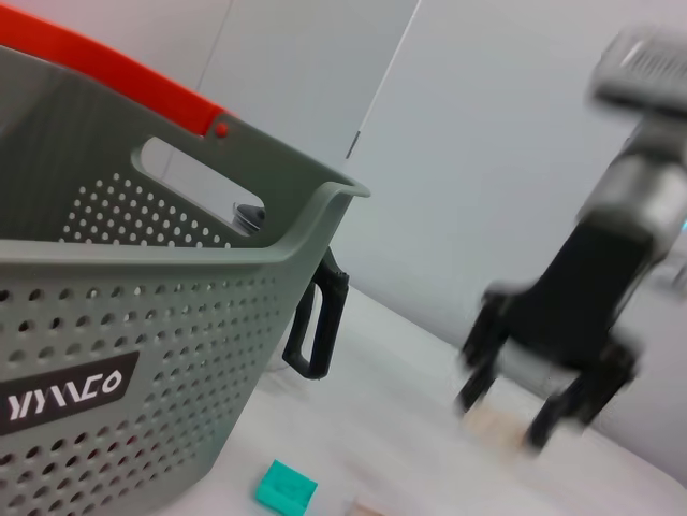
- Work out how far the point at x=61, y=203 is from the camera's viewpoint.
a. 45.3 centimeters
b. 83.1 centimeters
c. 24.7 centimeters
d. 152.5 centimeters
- a.
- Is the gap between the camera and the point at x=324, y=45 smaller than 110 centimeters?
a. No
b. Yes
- b.
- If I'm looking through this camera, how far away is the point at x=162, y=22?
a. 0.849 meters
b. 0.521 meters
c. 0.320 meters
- b.
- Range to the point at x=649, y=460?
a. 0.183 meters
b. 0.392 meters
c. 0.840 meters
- c.
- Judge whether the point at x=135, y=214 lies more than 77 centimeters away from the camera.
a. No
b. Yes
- a.
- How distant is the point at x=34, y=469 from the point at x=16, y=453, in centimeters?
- 1.5 centimeters
